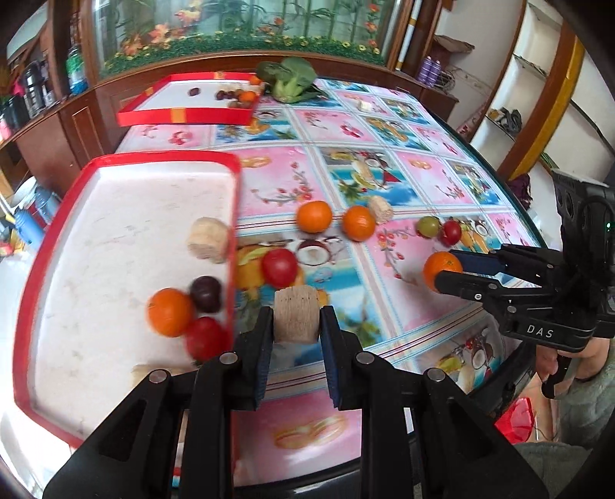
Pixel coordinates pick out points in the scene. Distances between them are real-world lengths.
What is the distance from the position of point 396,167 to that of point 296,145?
160 millimetres

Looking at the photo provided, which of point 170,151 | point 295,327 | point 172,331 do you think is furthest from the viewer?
point 170,151

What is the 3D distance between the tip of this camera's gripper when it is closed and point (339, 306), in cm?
7.4

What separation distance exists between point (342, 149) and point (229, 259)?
0.838ft

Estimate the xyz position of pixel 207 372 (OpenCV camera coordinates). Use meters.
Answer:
(-0.030, 0.041, 0.069)

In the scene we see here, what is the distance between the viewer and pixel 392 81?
116.7 cm

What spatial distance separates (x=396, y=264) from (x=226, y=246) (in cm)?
16.5

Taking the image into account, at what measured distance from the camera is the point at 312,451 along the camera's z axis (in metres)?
0.12

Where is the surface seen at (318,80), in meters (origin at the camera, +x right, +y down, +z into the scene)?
(0.064, -0.478, 0.535)

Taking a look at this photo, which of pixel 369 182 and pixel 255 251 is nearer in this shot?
pixel 255 251

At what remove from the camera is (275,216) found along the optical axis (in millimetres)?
241

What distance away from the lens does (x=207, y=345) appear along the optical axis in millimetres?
135

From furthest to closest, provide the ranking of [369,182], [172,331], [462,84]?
[462,84] → [369,182] → [172,331]

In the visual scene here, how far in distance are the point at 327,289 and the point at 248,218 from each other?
10.5cm

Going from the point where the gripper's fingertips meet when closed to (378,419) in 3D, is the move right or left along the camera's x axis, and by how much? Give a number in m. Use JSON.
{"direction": "right", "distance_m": 0.023}

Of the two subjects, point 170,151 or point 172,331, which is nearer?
point 172,331

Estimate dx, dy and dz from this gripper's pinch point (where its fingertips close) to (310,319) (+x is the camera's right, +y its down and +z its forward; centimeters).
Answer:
(0.7, -0.3, -2.4)

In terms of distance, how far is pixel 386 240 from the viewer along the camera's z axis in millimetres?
244

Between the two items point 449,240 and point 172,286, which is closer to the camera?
point 172,286

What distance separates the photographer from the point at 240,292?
0.622 feet

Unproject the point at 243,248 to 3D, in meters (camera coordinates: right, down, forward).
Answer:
(-0.048, -0.003, 0.213)

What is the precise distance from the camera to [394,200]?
28.4cm

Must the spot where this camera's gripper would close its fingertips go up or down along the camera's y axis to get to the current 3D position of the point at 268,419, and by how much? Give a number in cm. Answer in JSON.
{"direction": "down", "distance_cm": 8.3}

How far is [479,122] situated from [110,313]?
1.77 m

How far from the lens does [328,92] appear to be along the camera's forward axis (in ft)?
1.63

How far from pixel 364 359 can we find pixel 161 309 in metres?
0.13

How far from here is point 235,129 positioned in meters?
0.33
